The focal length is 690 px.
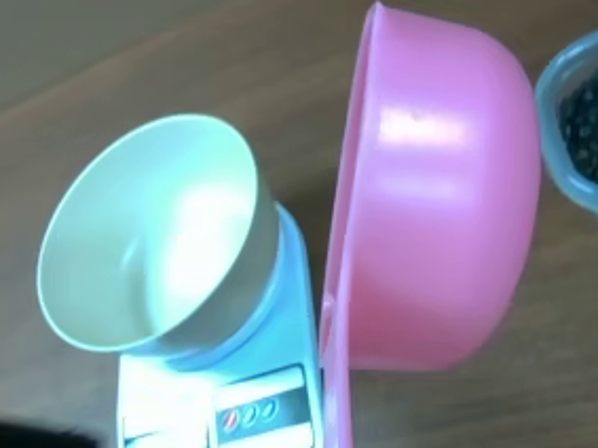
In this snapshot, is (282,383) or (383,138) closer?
(383,138)

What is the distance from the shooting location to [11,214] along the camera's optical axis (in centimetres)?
69.5

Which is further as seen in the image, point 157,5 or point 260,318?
point 157,5

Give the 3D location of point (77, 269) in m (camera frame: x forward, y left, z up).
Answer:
(0.478, 0.151, -0.032)

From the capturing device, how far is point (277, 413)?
1.386 ft

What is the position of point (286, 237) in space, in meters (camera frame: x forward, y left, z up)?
(0.483, 0.008, -0.010)

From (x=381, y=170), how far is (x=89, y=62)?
717mm

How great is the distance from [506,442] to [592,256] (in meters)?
0.122

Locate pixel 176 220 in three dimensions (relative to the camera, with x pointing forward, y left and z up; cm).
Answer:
(51.2, 8.9, 0.1)

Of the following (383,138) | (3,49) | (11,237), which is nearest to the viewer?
(383,138)

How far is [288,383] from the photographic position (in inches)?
16.80

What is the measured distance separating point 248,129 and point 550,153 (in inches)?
11.52

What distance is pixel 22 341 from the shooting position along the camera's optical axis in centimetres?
59.6

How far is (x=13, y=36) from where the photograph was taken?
0.724 metres

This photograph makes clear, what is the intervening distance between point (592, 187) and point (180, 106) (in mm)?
413

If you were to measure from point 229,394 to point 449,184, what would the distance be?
37.1cm

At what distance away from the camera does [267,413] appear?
42.6cm

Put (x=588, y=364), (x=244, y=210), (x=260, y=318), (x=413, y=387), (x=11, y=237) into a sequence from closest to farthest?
(x=588, y=364), (x=413, y=387), (x=260, y=318), (x=244, y=210), (x=11, y=237)

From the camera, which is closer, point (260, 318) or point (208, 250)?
point (260, 318)

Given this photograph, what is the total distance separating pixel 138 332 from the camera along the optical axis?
0.474 meters

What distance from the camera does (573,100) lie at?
392 millimetres

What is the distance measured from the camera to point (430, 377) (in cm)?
41.0

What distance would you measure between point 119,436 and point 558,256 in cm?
31.5
